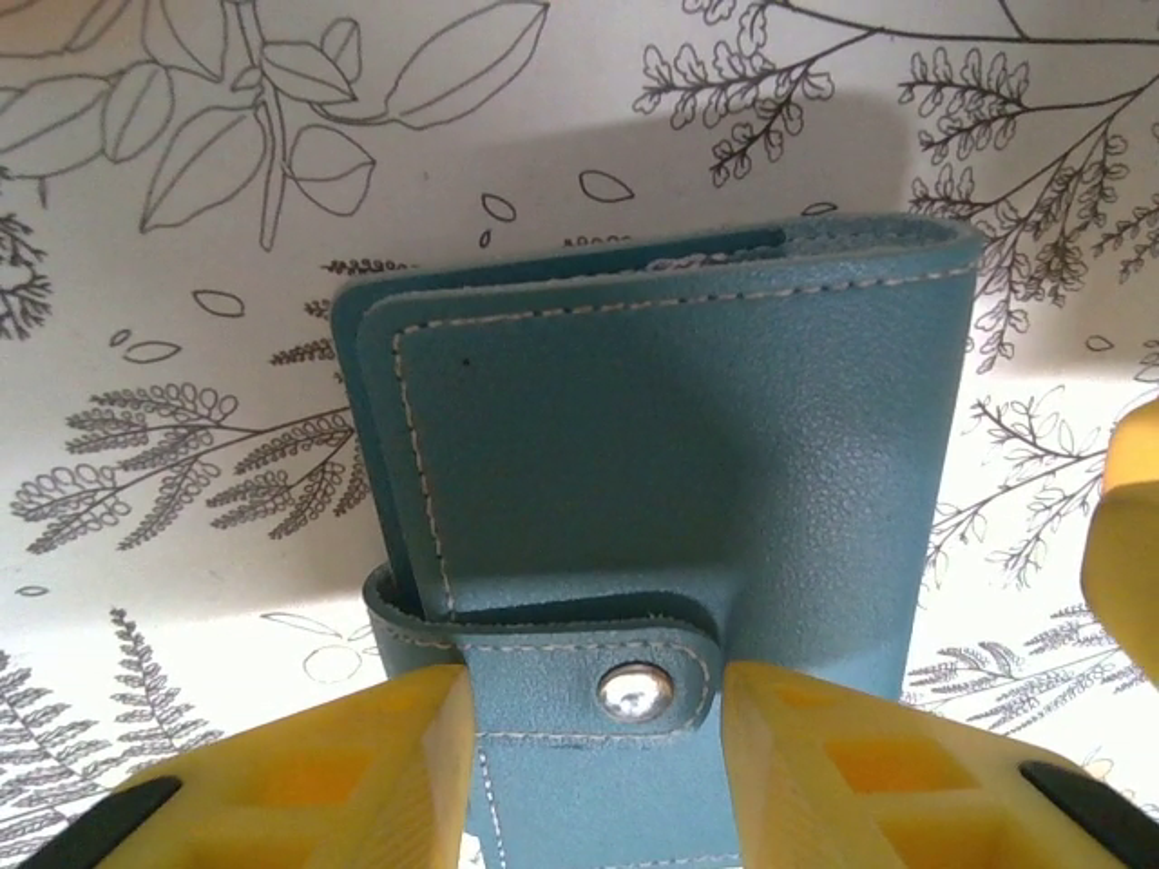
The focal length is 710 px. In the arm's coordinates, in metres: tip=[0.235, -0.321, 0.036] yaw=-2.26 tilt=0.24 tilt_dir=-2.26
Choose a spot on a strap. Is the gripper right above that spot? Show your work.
Strap: at (544, 638)
Where the gripper would land: (599, 693)
Gap right in the image ≈ -0.007 m
Gap up in the image ≈ 0.011 m
Image right, in the arm's axes = (cos(yaw), sin(yaw)) = (cos(-2.26), sin(-2.26)) = (-0.636, -0.772)
Image up, in the arm's axes = (-sin(yaw), cos(yaw)) = (0.772, -0.636)
Move = gap right × image right + gap up × image up = -0.007 × (-0.636, -0.772) + 0.011 × (0.772, -0.636) = (0.013, -0.002) m
Goal = tip + move = (0.235, -0.321) + (0.013, -0.002) = (0.248, -0.323) m
Length of the move = √(0.013² + (-0.002)²) = 0.013 m
Lined up (within 0.02 m)? 0.013 < 0.02, so yes
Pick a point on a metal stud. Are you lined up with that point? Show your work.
Metal stud: at (632, 692)
Where the gripper would land: (599, 693)
Gap right in the image ≈ 0.004 m
Gap up in the image ≈ 0.003 m
Image right, in the arm's axes = (cos(yaw), sin(yaw)) = (cos(-2.26), sin(-2.26)) = (-0.636, -0.772)
Image up, in the arm's axes = (-sin(yaw), cos(yaw)) = (0.772, -0.636)
Move = gap right × image right + gap up × image up = 0.004 × (-0.636, -0.772) + 0.003 × (0.772, -0.636) = (0.000, -0.005) m
Goal = tip + move = (0.235, -0.321) + (0.000, -0.005) = (0.235, -0.326) m
Length of the move = √(0.000² + (-0.005)²) = 0.005 m
Lined up (within 0.02 m)? 0.005 < 0.02, so yes
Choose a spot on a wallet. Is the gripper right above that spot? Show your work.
Wallet: at (670, 417)
Where the gripper would land: (599, 693)
Gap right in the image ≈ 0.009 m
Gap up in the image ≈ 0.040 m
Image right, in the arm's axes = (cos(yaw), sin(yaw)) = (cos(-2.26), sin(-2.26)) = (-0.636, -0.772)
Image up, in the arm's axes = (-sin(yaw), cos(yaw)) = (0.772, -0.636)
Move = gap right × image right + gap up × image up = 0.009 × (-0.636, -0.772) + 0.040 × (0.772, -0.636) = (0.025, -0.032) m
Goal = tip + move = (0.235, -0.321) + (0.025, -0.032) = (0.260, -0.353) m
Length of the move = √(0.025² + (-0.032)²) = 0.041 m
Lined up (within 0.02 m)? 0.041 ≥ 0.02, so no
